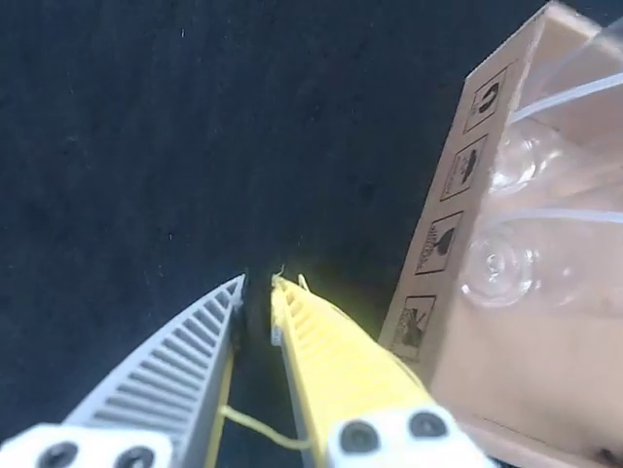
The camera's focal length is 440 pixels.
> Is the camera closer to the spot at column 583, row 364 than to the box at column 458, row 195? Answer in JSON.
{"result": false}
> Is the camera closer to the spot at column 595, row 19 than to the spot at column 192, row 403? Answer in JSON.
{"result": false}
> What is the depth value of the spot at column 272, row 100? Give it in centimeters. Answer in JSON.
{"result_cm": 17.9}
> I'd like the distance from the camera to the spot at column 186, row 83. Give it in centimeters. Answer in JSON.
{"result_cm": 17.2}
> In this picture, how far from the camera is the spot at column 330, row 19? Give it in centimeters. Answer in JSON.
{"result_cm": 19.0}
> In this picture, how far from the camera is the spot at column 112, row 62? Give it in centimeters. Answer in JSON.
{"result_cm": 16.7}
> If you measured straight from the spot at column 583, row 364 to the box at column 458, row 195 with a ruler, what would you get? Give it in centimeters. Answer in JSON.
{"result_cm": 10.4}
